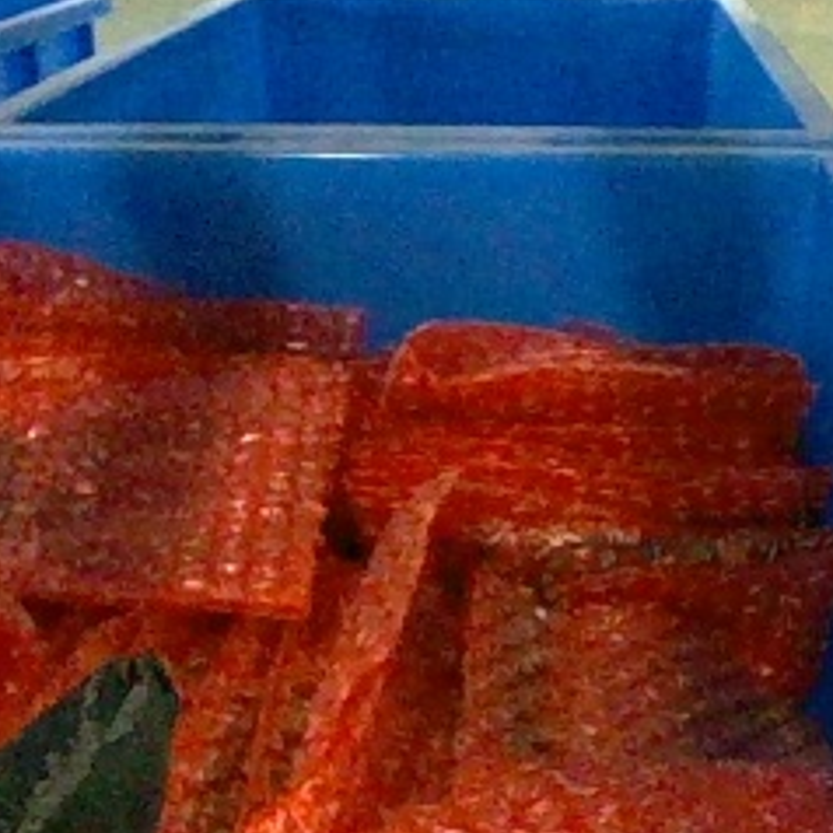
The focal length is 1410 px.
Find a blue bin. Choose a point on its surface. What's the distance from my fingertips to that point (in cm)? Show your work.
Where the fingertips would meet: at (729, 712), depth ≈ 10.1 cm
Blue bin: at (656, 85), depth ≈ 96.9 cm
Ahead = object depth - fingertip depth = 96.9 - 10.1 = 86.8 cm
Right of the fingertips ≈ 2.6 cm
Down from the fingertips ≈ -23.7 cm
Distance = sqrt(ahead^2 + right^2 + down^2) = sqrt(86.8^2 + 2.6^2 + (-23.7)^2) = 90.0 cm
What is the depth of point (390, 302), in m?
0.528
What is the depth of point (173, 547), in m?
0.372
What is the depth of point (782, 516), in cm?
43.1
